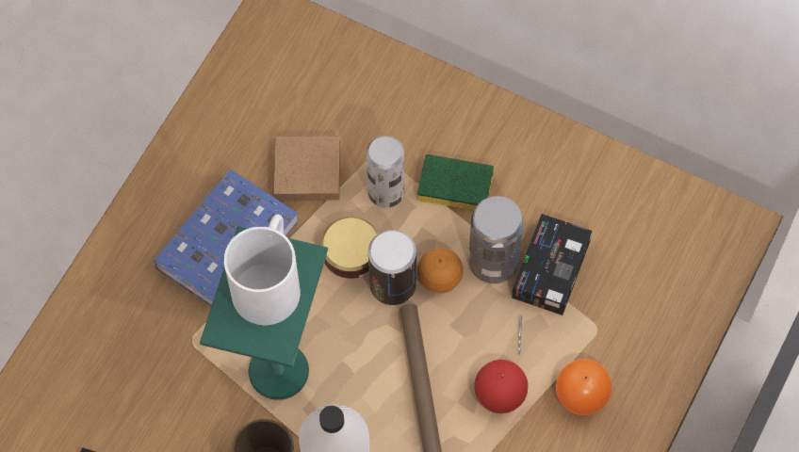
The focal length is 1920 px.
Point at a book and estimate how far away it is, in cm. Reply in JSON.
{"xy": [215, 231], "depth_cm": 274.4}
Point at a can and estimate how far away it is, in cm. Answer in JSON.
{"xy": [385, 171], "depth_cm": 267.5}
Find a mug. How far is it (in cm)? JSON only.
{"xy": [263, 273], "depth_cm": 243.5}
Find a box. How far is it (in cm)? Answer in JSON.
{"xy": [551, 264], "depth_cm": 270.5}
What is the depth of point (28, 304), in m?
3.44
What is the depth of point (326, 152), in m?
2.80
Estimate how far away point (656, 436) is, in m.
2.64
